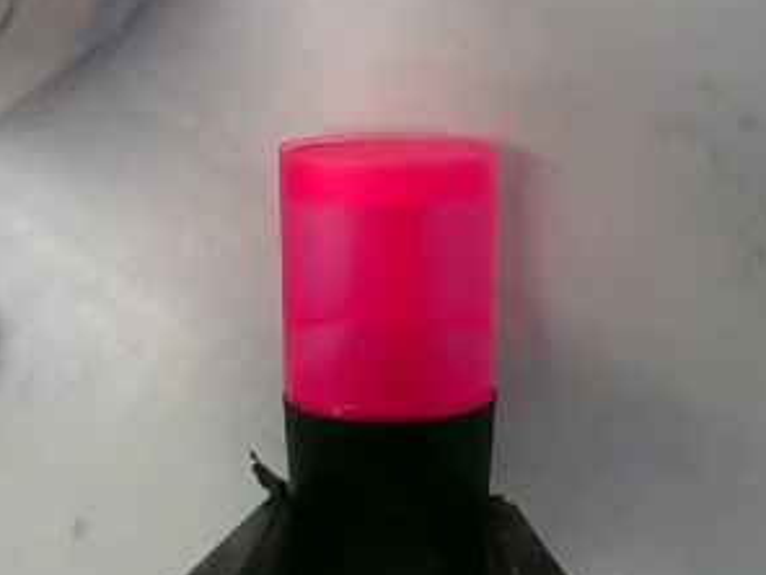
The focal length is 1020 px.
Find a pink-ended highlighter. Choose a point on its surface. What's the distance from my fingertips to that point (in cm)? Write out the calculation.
Where the fingertips would meet: pixel (389, 525), depth ≈ 14.9 cm
Pink-ended highlighter: pixel (386, 218), depth ≈ 11.5 cm
Forward = object depth - fingertip depth = 11.5 - 14.9 = -3.4 cm
Right of the fingertips ≈ 0.1 cm
Down from the fingertips ≈ -3.9 cm
Straight-line distance = √(forward² + right² + down²) = √((-3.4)² + 0.1² + (-3.9)²) = 5.2 cm
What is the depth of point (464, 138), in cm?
13.6
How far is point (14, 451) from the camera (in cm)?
15.9
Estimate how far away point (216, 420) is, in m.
0.155
